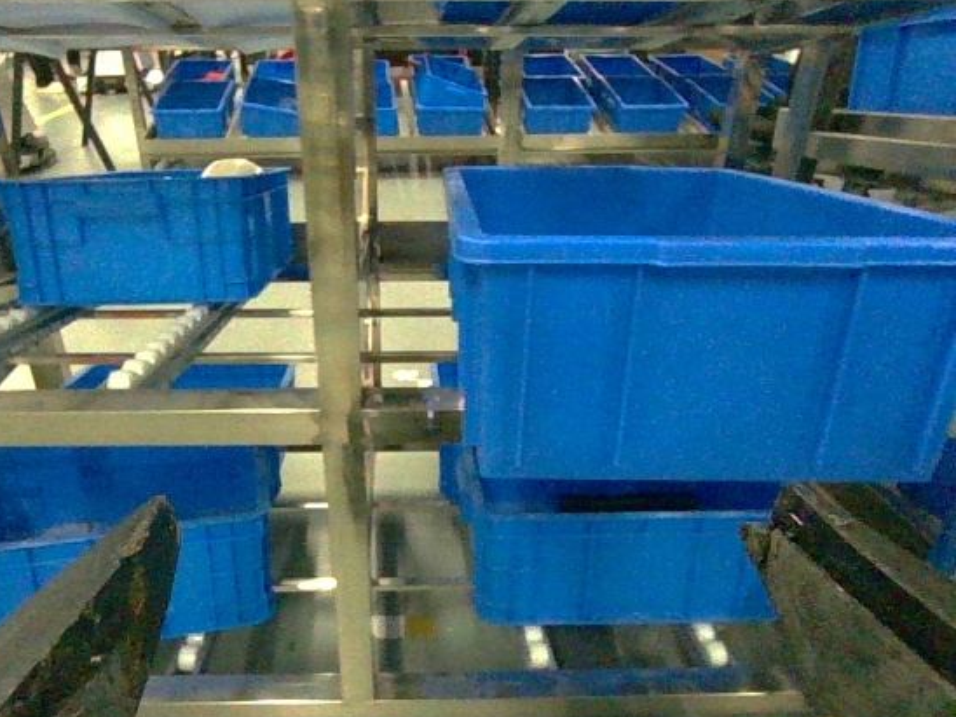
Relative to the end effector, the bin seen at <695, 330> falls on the right.
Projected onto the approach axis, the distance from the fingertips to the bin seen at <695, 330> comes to 30.9 centimetres.
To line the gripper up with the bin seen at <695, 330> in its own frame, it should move 16.3 centimetres right and 13.3 centimetres down.
